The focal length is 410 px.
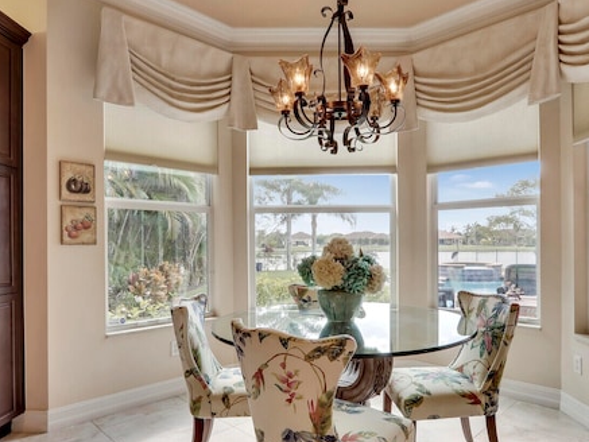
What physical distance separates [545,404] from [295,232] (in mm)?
2242

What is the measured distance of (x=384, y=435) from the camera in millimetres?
1490

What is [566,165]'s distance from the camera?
260cm

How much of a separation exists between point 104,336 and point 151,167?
1239 mm

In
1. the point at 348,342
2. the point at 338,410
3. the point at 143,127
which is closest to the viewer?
the point at 348,342

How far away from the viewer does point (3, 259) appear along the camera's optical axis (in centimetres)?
247

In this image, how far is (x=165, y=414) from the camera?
9.12 ft

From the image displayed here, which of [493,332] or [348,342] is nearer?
[348,342]

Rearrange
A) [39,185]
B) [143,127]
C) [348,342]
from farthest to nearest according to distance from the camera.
[143,127]
[39,185]
[348,342]

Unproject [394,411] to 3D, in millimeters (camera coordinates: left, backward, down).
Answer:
(-729, -2899, 1384)

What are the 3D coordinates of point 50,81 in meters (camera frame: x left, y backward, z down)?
(1.49, -2.62, -0.85)

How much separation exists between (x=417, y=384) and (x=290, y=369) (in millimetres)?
982

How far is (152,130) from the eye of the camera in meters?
3.12

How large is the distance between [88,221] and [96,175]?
309 millimetres

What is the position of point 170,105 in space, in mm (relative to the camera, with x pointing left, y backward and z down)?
(882, -3018, -827)

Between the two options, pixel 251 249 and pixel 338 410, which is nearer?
pixel 338 410

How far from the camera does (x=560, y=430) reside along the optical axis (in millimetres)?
2341

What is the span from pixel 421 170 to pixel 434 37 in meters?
1.05

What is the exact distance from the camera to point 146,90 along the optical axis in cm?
291

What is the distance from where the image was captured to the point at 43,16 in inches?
103

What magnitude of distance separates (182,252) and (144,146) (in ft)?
2.80

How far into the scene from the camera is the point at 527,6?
8.98ft

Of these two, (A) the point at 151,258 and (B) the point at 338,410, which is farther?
(A) the point at 151,258
